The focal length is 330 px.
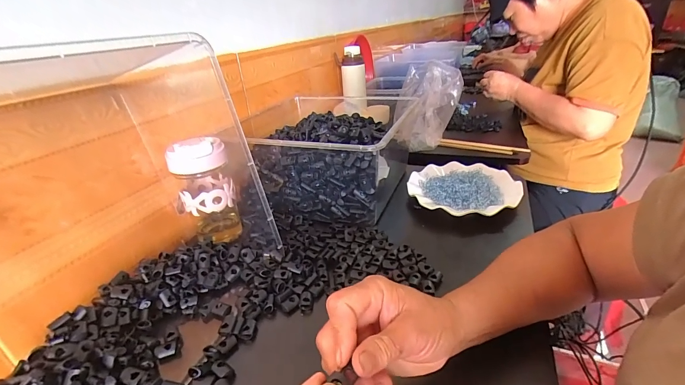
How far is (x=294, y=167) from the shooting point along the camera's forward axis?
1.658ft

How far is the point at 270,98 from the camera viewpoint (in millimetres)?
713

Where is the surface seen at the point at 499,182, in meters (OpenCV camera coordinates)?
(0.275, -0.017, 0.584)

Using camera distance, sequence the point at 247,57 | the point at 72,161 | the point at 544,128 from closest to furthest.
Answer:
the point at 72,161 < the point at 247,57 < the point at 544,128

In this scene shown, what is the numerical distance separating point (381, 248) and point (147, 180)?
33.5 centimetres

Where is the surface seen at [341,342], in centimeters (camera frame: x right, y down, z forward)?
(-0.1, 10.1, 22.5)

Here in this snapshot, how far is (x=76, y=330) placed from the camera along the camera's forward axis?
32.7 centimetres

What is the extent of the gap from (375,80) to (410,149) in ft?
1.828

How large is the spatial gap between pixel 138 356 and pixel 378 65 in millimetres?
1204

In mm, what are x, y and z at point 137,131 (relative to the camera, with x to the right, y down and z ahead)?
(-264, -79, 430)

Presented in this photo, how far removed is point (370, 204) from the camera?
0.504m

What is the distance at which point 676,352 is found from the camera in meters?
0.199

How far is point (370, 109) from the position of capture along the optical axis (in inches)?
37.90

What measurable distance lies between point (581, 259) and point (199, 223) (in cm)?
50.3

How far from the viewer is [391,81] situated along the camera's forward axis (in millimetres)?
1278

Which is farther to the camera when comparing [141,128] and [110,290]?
[141,128]

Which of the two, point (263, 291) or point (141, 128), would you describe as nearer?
point (263, 291)

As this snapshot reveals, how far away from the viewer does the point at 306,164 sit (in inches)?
19.52

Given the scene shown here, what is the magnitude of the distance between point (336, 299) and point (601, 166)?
3.185 feet

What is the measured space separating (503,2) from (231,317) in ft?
3.380

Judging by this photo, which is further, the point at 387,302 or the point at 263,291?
the point at 263,291

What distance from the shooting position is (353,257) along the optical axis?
1.479 feet

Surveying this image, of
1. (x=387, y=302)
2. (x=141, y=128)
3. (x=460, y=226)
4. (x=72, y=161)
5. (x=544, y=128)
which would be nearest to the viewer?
(x=387, y=302)
